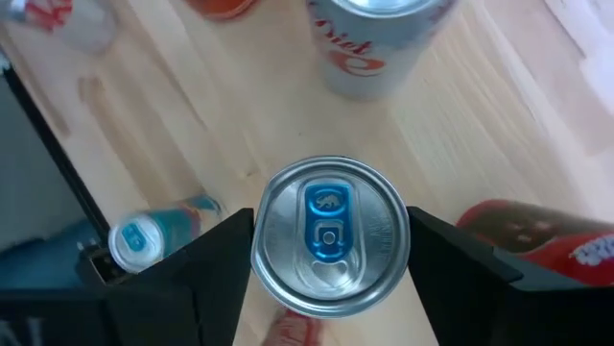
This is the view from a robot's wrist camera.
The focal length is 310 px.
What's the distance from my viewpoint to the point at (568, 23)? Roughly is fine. 34 centimeters.
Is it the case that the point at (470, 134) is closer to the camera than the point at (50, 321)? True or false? False.
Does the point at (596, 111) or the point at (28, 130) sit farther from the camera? The point at (28, 130).
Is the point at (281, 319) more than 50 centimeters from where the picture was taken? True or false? False.
